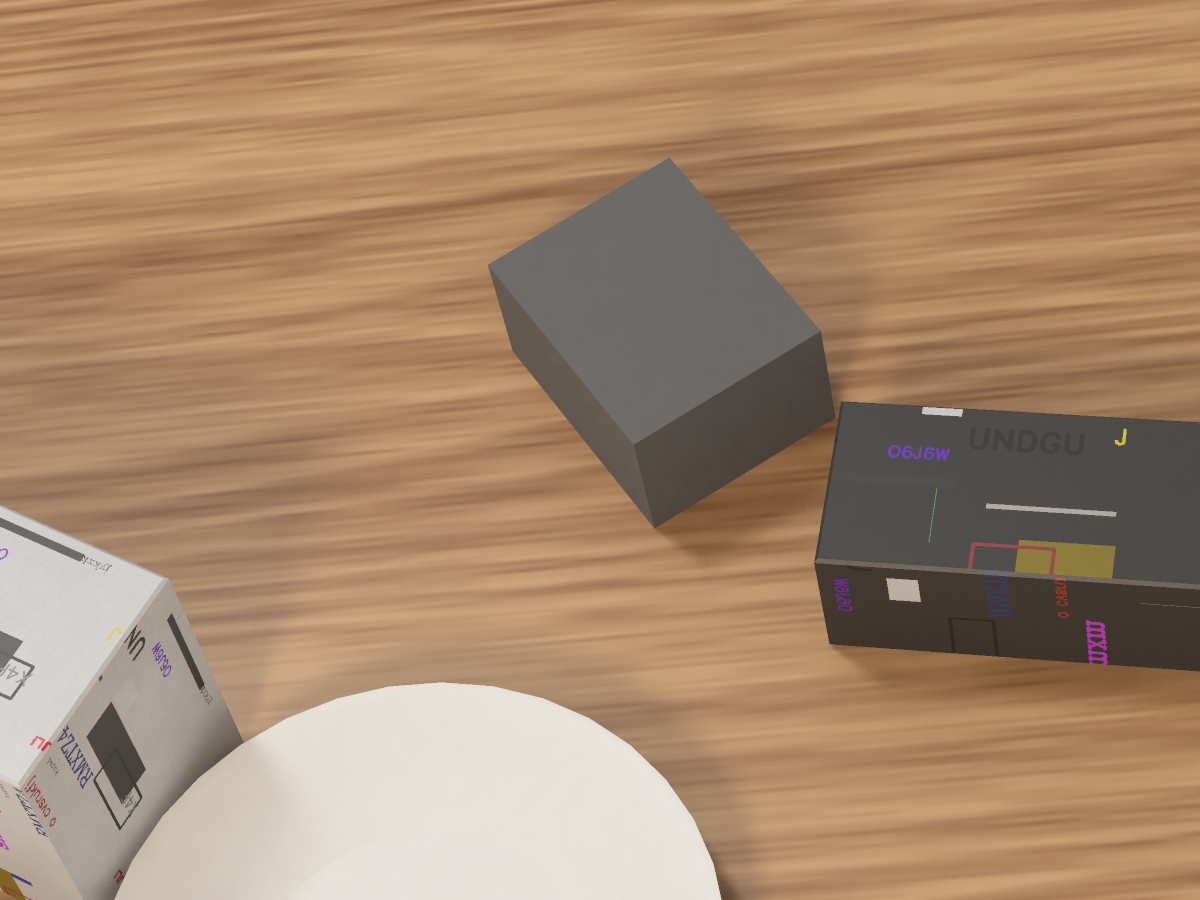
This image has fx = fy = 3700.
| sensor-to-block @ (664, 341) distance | 877 mm. |
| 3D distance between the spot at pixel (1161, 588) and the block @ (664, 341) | 136 mm. |
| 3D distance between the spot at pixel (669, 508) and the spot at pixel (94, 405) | 155 mm. |
